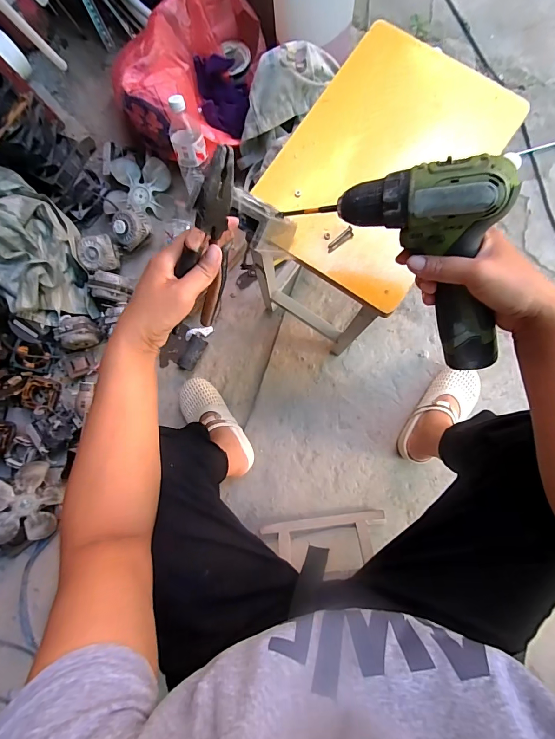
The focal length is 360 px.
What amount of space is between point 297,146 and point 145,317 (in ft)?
0.997

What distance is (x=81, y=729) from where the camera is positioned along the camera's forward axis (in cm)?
17.8

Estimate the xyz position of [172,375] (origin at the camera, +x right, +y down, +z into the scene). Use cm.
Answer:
(-26.7, 1.6, 90.8)

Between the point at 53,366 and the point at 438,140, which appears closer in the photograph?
the point at 438,140

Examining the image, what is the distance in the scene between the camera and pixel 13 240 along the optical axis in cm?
73.6

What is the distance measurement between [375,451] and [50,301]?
842 mm

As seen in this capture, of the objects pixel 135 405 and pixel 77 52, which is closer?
pixel 135 405

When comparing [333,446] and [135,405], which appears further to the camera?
[333,446]

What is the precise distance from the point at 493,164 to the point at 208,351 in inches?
28.82

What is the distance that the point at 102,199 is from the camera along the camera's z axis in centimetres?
89.5

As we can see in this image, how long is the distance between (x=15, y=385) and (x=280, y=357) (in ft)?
2.150

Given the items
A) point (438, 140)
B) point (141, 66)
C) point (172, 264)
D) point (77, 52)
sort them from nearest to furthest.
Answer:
1. point (172, 264)
2. point (438, 140)
3. point (141, 66)
4. point (77, 52)

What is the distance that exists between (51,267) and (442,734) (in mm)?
928

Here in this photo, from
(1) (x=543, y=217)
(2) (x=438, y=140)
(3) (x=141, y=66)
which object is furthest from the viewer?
(1) (x=543, y=217)

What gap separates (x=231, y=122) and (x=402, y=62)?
1.668 feet

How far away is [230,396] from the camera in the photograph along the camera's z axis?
0.889 metres

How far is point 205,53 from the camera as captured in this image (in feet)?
2.753

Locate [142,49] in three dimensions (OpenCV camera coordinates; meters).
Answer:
(-0.311, -0.738, 0.825)

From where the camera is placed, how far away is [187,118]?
75.0 centimetres

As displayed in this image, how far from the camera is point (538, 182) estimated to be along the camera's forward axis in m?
0.838

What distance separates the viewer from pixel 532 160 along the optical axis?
0.839 m

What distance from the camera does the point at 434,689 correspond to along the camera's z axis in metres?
0.229

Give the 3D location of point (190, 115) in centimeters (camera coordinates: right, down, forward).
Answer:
(-18.4, -54.0, 76.1)
